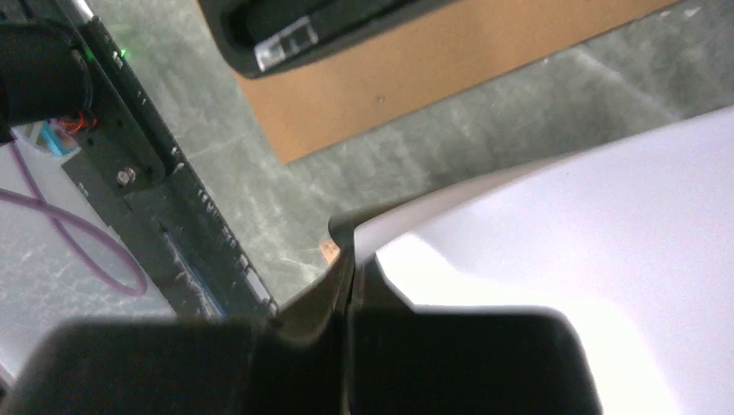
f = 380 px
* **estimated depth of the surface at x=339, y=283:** 10.0 centimeters
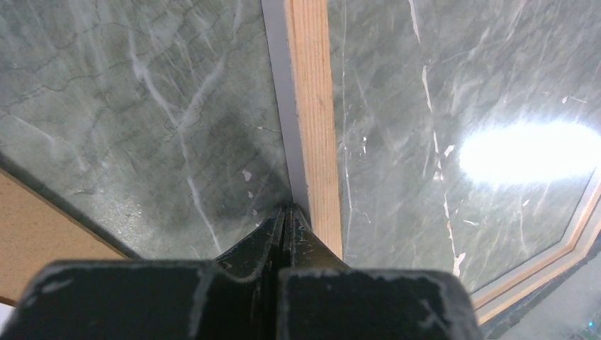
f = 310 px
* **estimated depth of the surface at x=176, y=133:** 11.4 centimeters
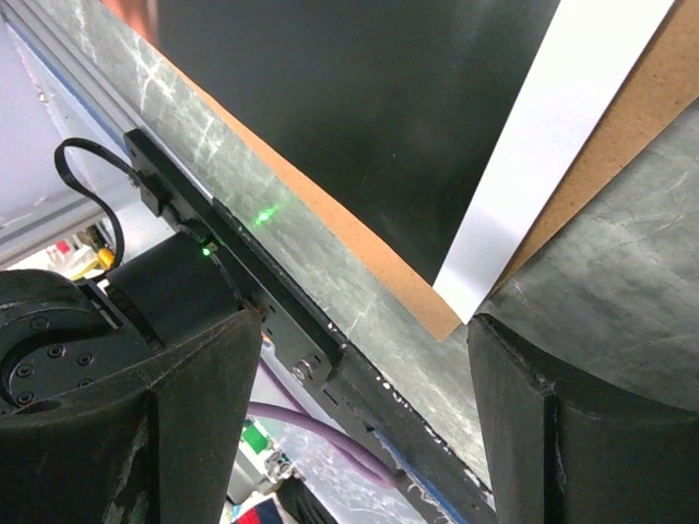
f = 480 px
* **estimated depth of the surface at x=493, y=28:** 9.3 centimeters
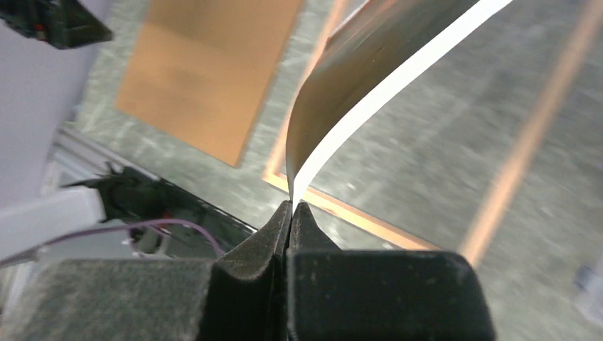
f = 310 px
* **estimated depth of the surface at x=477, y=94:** 43.5 centimeters
